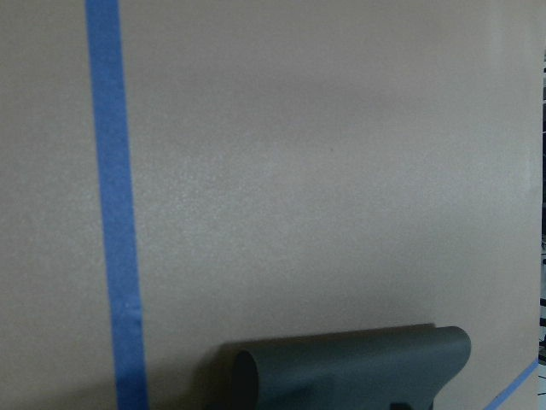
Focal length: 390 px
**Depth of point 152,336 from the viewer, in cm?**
13.6 cm

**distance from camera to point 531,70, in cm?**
35.0 cm

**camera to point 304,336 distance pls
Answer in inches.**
7.2 in

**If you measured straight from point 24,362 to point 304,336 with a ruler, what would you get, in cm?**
11.3 cm

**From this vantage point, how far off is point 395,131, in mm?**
223 mm

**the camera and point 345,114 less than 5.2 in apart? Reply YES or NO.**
NO

